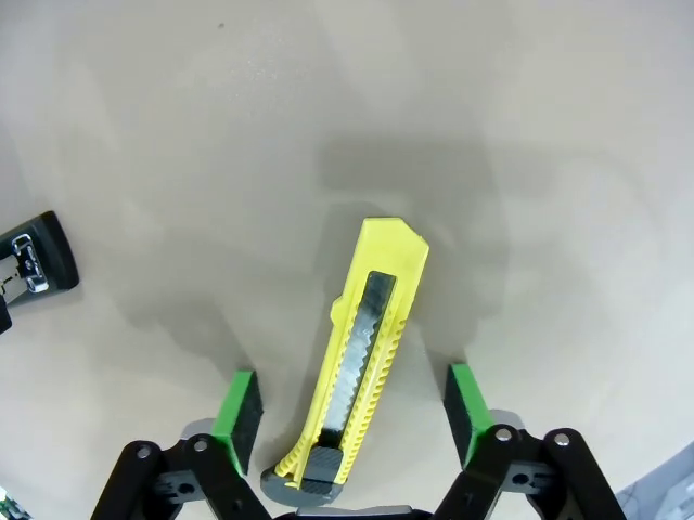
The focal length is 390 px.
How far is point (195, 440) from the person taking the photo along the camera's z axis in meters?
0.095

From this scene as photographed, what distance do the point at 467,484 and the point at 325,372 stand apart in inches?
2.81

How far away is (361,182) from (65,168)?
0.358 ft

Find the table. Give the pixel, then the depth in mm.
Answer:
[521, 271], 133 mm

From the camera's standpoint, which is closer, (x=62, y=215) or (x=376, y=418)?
(x=62, y=215)

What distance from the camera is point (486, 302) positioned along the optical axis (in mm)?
138

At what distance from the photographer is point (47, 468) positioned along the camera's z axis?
7.06 inches

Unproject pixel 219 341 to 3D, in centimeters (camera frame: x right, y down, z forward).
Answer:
(-4.9, 2.8, 14.2)

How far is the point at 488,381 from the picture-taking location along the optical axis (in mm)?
151

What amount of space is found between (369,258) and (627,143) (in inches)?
4.20

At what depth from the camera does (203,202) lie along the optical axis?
0.401 feet

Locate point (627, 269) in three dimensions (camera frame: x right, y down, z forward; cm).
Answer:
(11.5, 0.0, 13.3)

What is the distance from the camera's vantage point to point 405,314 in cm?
12.9

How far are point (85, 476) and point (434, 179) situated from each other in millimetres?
252

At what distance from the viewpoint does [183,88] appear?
0.108 metres

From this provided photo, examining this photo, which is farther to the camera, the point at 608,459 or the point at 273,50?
the point at 608,459

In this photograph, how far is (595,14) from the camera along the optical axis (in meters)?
0.098

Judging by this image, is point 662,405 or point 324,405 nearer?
point 324,405
